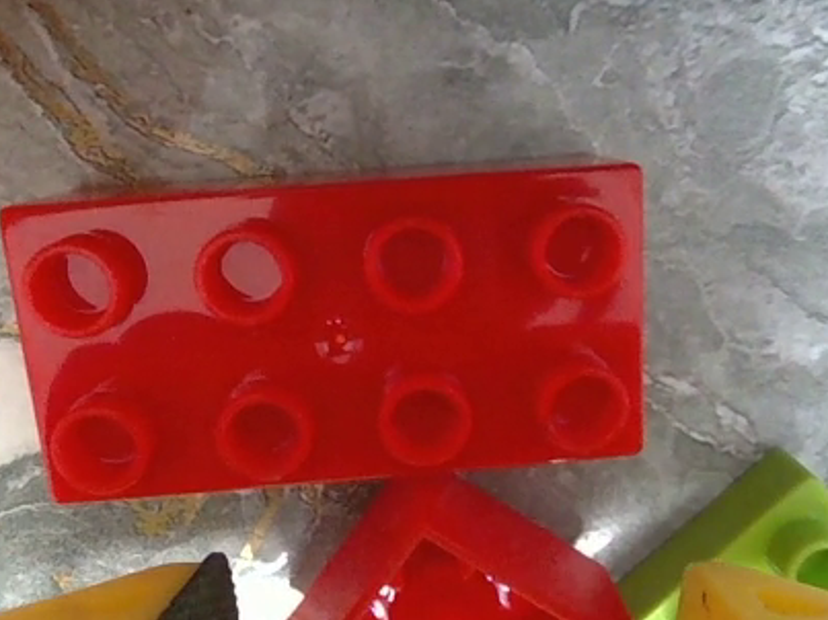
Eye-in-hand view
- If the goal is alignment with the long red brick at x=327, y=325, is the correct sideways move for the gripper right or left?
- Left.
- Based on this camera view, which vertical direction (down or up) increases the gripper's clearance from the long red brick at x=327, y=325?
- Down.
